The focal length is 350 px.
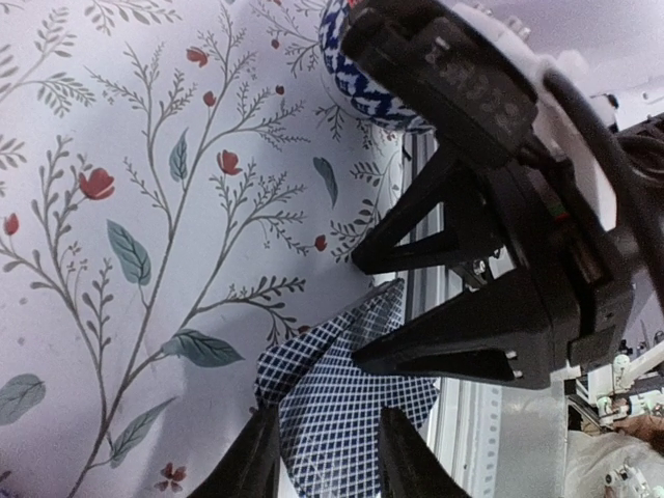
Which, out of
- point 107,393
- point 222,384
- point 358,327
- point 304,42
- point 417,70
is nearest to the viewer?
point 417,70

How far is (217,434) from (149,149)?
0.104 metres

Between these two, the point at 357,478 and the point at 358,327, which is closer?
the point at 357,478

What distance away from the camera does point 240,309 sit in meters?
0.127

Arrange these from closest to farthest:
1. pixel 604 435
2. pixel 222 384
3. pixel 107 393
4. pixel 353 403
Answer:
1. pixel 107 393
2. pixel 222 384
3. pixel 353 403
4. pixel 604 435

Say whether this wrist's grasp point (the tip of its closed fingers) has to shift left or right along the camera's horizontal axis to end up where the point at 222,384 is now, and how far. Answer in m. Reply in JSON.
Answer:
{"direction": "left", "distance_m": 0.037}

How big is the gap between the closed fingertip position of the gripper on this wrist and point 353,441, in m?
0.043

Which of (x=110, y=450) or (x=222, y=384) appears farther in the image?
(x=222, y=384)

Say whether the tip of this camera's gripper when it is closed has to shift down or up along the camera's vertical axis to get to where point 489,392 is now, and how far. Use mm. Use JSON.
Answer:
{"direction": "down", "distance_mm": 72}

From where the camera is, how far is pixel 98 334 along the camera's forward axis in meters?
0.089

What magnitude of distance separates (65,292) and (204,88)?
4.05 inches

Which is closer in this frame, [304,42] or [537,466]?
[304,42]

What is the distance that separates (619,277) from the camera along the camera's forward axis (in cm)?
7.4

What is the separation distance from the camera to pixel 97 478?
0.073 meters

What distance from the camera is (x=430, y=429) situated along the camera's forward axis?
19.0 centimetres

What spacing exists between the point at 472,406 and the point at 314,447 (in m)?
0.168

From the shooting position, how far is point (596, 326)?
7.9 cm

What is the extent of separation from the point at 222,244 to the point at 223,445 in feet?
0.242

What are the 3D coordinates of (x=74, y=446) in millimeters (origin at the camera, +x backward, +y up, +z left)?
(-72, -58, 73)

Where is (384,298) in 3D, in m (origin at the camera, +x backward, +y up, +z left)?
(-0.179, -0.028, -0.029)

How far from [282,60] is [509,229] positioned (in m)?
0.154

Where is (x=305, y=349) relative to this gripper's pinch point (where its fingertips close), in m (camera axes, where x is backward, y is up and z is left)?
(-0.044, 0.010, 0.010)

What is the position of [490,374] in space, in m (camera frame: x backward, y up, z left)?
(-0.124, -0.051, -0.064)

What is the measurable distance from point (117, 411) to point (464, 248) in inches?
6.46

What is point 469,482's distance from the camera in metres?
0.206

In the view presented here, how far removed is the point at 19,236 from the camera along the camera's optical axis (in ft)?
0.252

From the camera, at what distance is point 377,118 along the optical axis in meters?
0.183
